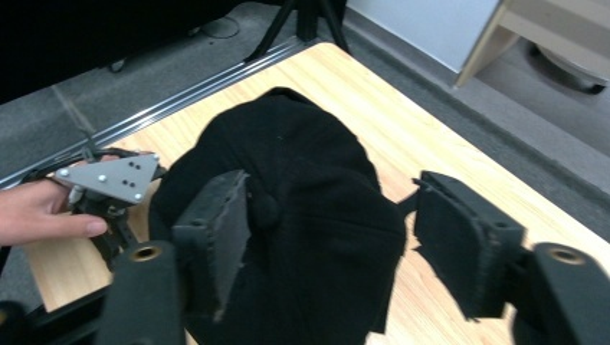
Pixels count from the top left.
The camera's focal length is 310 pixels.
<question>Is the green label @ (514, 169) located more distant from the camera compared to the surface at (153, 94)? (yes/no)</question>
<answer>I can't see the green label here.</answer>
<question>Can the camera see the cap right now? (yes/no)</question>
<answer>yes</answer>
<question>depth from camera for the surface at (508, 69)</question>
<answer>1577mm</answer>
